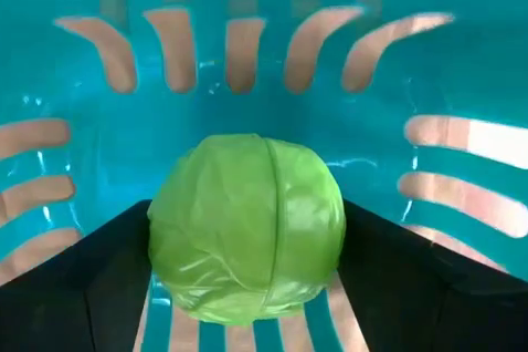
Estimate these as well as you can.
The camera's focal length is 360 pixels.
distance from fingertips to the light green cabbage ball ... 32 millimeters
